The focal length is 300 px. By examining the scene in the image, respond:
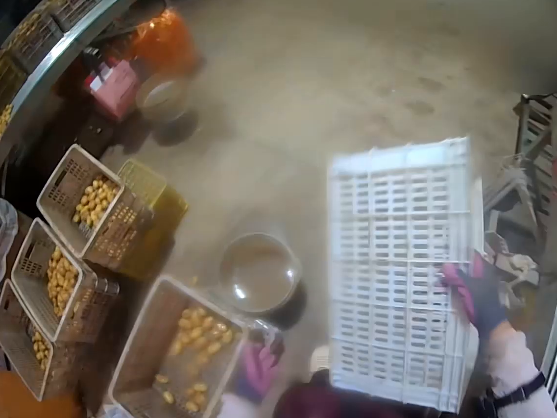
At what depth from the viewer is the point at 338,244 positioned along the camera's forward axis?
22.78 inches

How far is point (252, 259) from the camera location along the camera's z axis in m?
1.343

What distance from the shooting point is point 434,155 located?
44.9 centimetres

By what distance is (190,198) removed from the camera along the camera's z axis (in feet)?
5.450

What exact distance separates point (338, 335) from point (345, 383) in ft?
0.372

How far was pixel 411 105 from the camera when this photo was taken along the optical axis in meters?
1.562

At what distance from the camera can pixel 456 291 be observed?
1.319 ft

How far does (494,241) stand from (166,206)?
1354 millimetres

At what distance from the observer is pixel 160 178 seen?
1.386 metres

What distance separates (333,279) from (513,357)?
0.376m

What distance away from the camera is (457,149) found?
0.426 meters

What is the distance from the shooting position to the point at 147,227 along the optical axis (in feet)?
4.367

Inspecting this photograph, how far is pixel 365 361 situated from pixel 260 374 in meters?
0.215

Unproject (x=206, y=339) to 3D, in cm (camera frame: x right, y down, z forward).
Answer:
(-29.3, 48.9, 106.0)

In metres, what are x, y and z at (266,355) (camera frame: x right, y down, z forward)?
(-0.038, 0.329, 0.628)

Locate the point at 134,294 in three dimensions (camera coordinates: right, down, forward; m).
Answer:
(-0.835, 0.455, 1.513)
